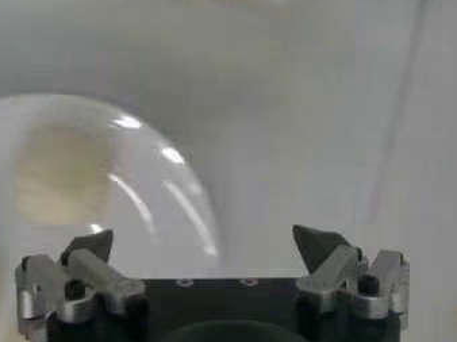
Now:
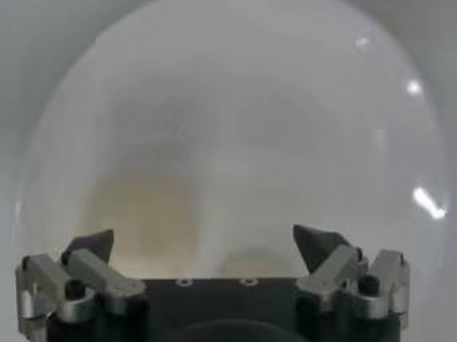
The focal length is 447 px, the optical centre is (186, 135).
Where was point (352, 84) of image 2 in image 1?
[130, 177]
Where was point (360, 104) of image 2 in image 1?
[136, 193]
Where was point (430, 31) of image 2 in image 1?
[202, 141]
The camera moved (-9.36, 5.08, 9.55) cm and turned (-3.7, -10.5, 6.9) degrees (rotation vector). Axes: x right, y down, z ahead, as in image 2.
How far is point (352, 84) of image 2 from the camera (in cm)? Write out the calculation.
Match in image 1: (130, 177)
Lens distortion: small
Without the rotation = (130, 177) rotated by (3.7, 10.5, -6.9) degrees = (216, 149)
Shift in x = 216 - 352 = -136 px
Pixels from centre = 216 - 186 = 30 px
Depth = (focal length × move right - pixels from centre × move ahead) / shift = (447 × (-9.36) - 30 × 9.55) / (-136) = (-4183.92 - 286.5) / (-136) = -4470.42 / (-136) = 32.9 cm
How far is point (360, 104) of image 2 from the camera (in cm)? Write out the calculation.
Match in image 1: (136, 193)
Lens distortion: small
Without the rotation = (136, 193) rotated by (3.7, 10.5, -6.9) degrees = (224, 164)
Shift in x = 224 - 360 = -136 px
Pixels from centre = 224 - 186 = 38 px
Depth = (focal length × move right - pixels from centre × move ahead) / shift = (447 × (-9.36) - 38 × 9.55) / (-136) = (-4183.92 - 362.9) / (-136) = -4546.82 / (-136) = 33.4 cm
